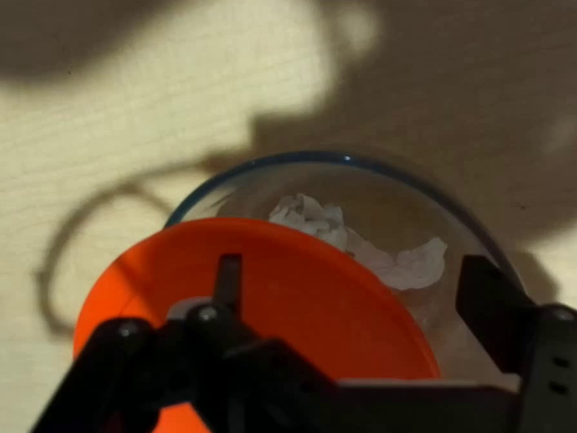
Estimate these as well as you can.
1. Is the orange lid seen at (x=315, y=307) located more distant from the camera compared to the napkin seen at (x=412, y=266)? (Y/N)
N
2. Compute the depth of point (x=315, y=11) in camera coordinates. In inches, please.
8.3
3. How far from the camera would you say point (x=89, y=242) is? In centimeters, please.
28.6
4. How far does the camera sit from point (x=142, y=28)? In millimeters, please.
235
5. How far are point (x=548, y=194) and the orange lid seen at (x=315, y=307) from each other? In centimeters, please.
12.3
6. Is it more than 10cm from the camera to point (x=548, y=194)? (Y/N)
Y
